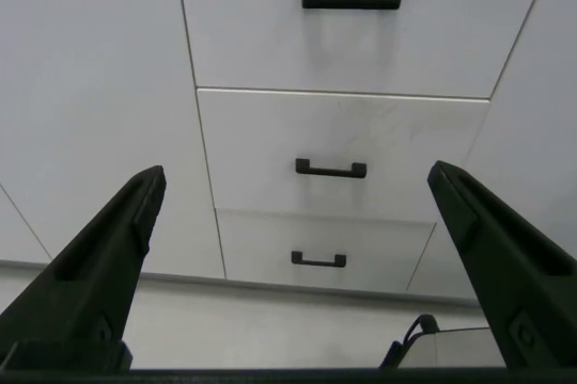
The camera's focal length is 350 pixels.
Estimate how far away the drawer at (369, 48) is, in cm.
39.8
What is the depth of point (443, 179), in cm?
11.6
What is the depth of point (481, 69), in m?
0.396
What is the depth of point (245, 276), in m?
0.722
